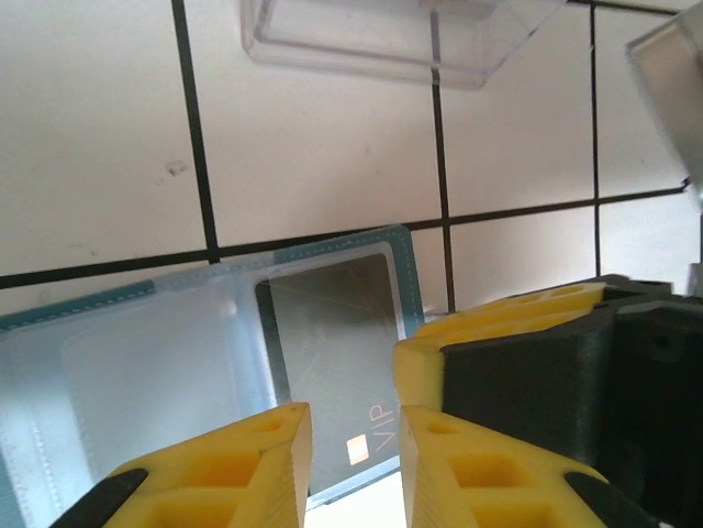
The left-right offset of the dark rectangular credit card at <331, 352> with respect to the end effector is 0.3 inches left.
Projected onto the approach axis, the distance from the fingertips to the dark rectangular credit card at <331, 352> comes to 2.6 inches.
